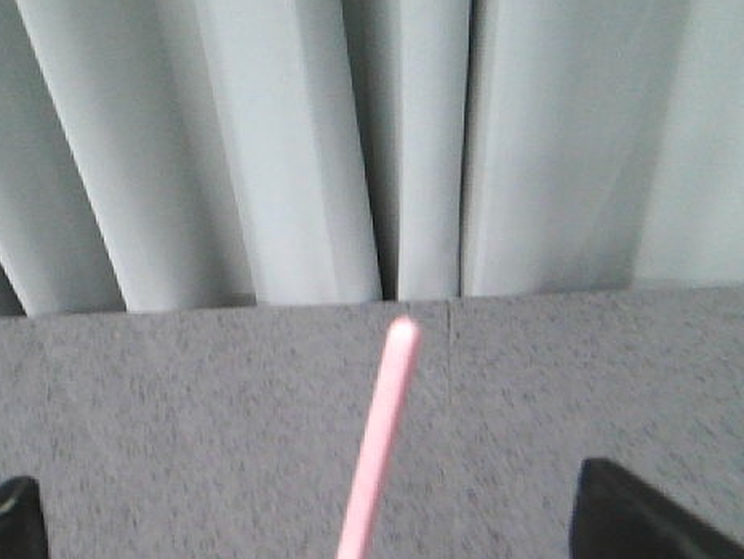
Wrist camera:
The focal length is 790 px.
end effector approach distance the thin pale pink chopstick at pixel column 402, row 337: 82 mm.
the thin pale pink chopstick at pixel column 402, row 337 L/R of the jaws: Right.
